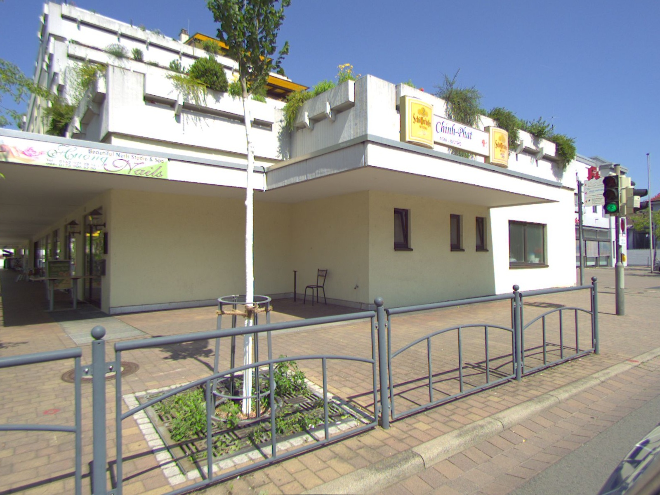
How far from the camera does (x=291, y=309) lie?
9275mm

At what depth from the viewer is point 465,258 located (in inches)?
466

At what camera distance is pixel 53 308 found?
9.99m

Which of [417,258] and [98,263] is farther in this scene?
[417,258]

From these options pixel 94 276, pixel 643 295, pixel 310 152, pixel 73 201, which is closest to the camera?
pixel 310 152

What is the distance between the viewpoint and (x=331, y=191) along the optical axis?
965cm

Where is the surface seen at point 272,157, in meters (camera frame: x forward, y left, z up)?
(11.39, 1.62, 2.41)

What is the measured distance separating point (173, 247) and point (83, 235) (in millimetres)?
4049

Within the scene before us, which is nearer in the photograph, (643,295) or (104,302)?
(104,302)

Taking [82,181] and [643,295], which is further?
[643,295]

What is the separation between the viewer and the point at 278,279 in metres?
11.5

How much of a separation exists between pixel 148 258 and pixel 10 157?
3.65 metres

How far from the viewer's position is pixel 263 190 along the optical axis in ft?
29.1

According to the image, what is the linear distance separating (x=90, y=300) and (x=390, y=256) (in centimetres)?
799

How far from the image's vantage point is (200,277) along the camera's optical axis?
10.1m

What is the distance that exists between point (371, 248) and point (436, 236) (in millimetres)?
2404

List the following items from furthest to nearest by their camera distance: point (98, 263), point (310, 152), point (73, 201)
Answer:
point (73, 201) > point (98, 263) > point (310, 152)

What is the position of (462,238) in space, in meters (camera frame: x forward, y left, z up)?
(11.90, -3.81, 0.25)

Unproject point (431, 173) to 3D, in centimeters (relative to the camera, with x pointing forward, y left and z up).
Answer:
(751, -186, 131)

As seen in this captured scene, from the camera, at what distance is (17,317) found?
8.66 meters

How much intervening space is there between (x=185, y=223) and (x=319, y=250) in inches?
135

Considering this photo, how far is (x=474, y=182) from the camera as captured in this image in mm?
8422

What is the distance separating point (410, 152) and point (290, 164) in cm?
244
